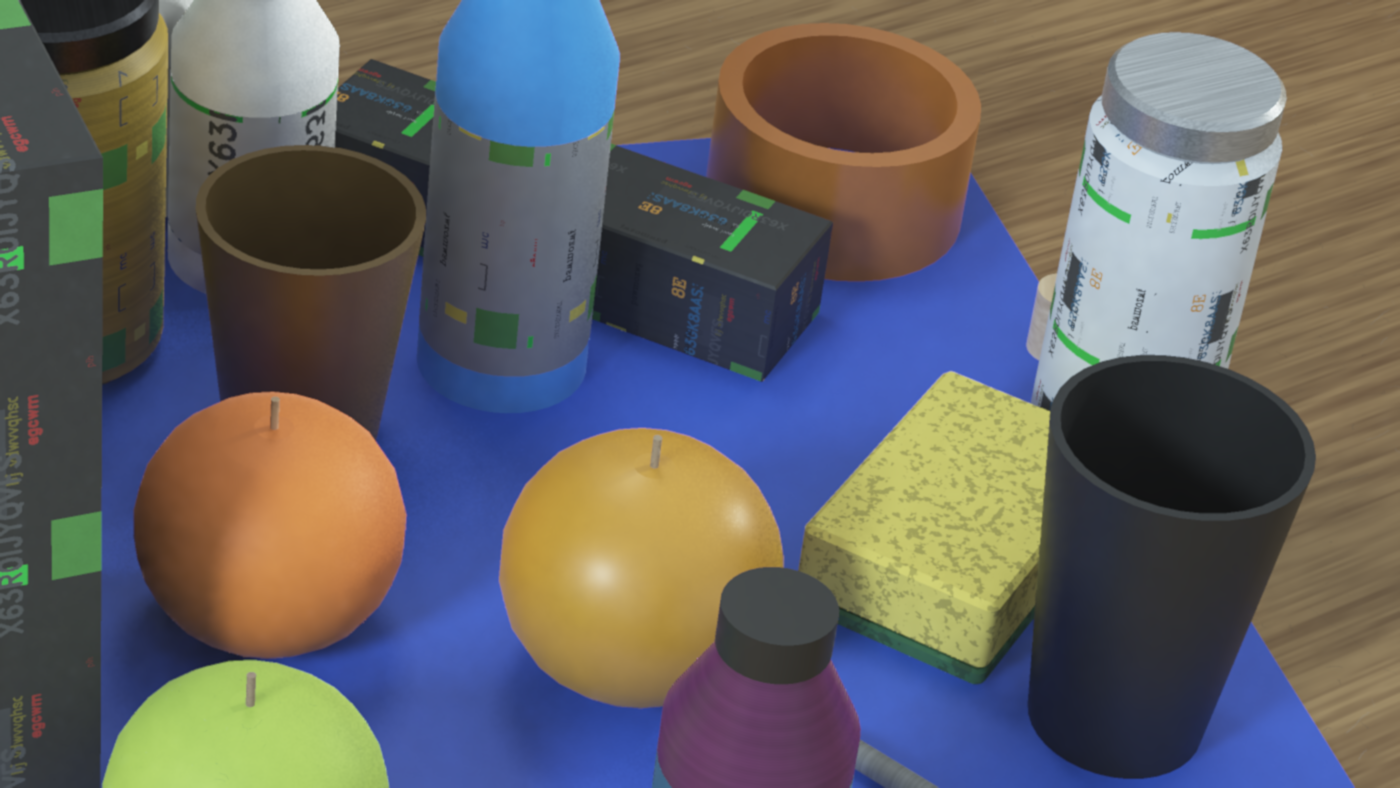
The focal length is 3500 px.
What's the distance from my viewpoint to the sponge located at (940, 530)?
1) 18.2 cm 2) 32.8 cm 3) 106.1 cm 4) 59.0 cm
3
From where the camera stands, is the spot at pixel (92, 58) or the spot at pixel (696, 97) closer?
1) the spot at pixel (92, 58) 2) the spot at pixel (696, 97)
1
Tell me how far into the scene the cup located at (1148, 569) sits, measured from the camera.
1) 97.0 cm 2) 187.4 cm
1
